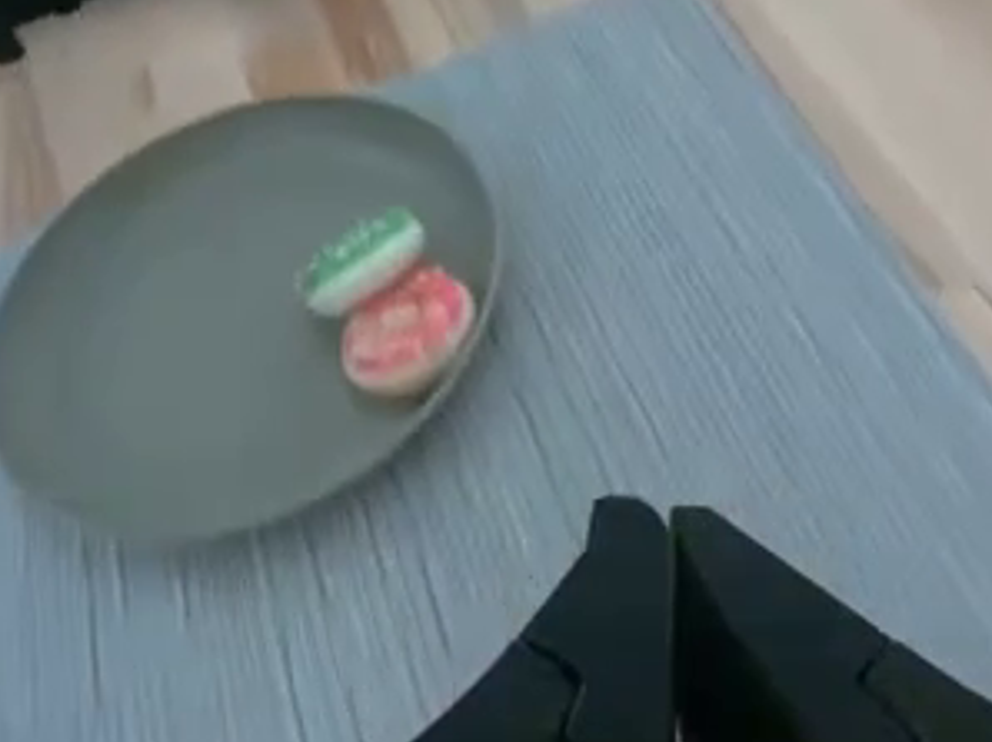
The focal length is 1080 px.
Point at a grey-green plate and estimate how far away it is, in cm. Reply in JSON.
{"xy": [178, 417], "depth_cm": 38.2}
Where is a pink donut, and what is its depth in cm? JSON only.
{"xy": [407, 331], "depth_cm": 36.1}
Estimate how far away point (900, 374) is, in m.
0.346
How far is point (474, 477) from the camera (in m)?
0.353
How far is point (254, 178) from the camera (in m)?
0.433
